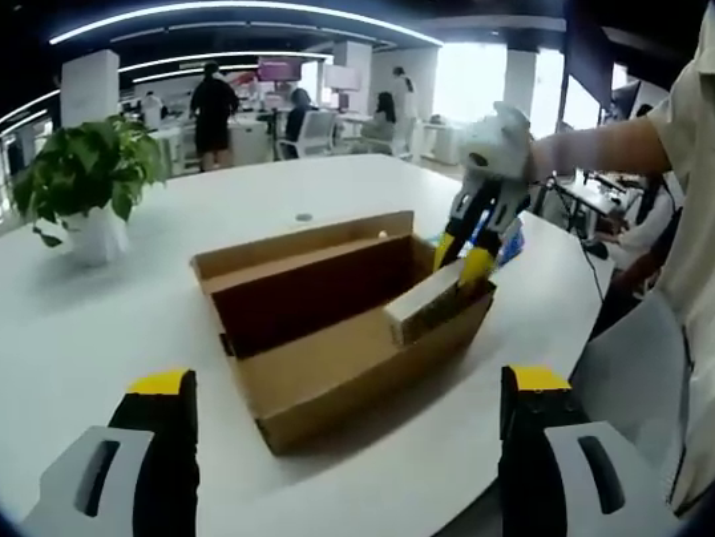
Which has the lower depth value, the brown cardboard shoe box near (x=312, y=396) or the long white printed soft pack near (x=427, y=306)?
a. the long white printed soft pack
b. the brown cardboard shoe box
b
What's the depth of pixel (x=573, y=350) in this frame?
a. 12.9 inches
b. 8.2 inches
a
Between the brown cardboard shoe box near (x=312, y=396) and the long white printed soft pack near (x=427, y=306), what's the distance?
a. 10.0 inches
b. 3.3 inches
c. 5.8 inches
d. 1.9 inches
c
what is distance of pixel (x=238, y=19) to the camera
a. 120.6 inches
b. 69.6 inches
a
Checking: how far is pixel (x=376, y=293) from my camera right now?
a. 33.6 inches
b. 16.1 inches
b
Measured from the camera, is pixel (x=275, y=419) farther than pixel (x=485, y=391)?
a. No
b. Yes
a
